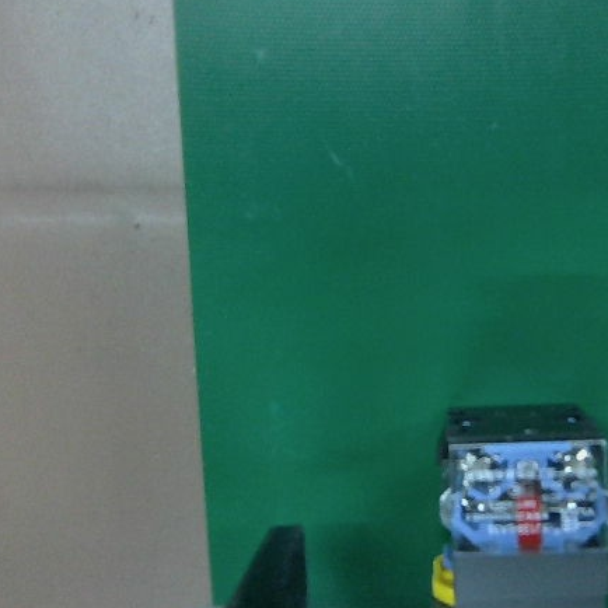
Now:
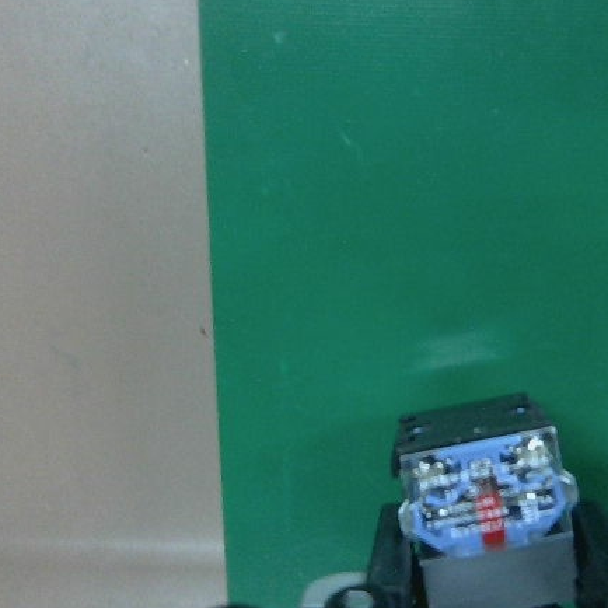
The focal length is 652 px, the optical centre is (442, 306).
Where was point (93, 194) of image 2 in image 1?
[106, 494]
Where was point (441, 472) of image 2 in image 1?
moved
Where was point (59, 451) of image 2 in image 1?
out of view
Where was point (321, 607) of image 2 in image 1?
on the gripper
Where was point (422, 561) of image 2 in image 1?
moved
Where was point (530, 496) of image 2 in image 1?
moved
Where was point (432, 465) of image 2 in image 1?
moved
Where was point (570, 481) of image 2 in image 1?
moved
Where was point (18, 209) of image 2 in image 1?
[34, 509]
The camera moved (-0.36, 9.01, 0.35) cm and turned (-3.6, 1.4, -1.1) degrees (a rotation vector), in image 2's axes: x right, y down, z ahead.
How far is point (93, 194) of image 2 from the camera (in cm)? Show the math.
Match in image 1: (106, 494)
Lens distortion: small
Corrected for the turn = (106, 494) rotated by (3.6, -1.4, 1.1) degrees = (88, 446)
Parallax in y = 446 - 194 = 252 px
Pixels from centre = 446 - 306 = 140 px
Depth = (focal length * move down - pixels from centre * move ahead) / parallax = (652 * 9.01 - 140 * 0.35) / 252 = (5874.52 - 49) / 252 = 5825.52 / 252 = 23.1 cm
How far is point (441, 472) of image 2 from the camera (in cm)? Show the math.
Match in image 1: it moved, so can't triangulate
Depth by eye: about 14.1 cm
